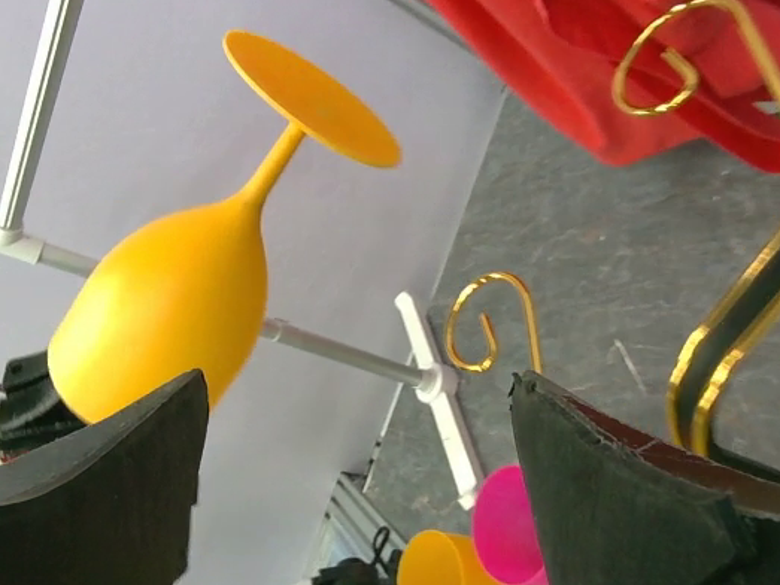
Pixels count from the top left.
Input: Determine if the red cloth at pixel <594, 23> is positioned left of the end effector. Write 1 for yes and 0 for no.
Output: 0
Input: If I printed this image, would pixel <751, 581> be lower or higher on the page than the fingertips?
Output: lower
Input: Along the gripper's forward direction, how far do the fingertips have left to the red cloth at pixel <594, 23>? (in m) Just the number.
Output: 0.232
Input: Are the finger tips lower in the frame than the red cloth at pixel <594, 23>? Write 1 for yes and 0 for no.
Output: 1
